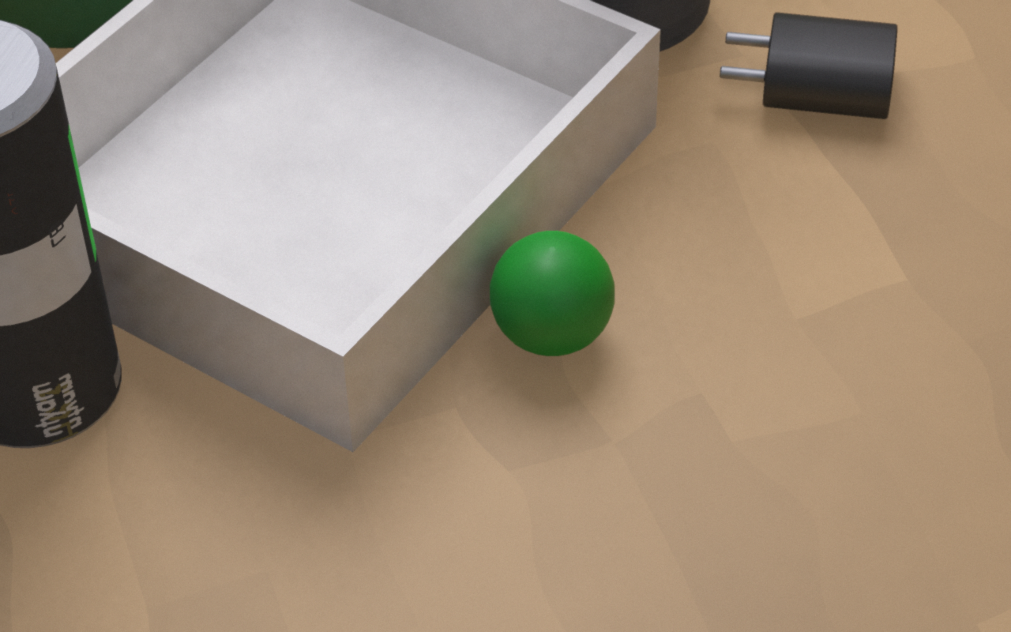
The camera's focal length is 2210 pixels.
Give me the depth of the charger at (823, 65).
76.8 cm.
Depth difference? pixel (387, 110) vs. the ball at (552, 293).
10.6 cm.
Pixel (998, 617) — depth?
63.6 cm.
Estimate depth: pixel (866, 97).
76.7 cm.
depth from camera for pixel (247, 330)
67.2 cm.
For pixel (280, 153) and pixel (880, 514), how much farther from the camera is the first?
10.8 cm.
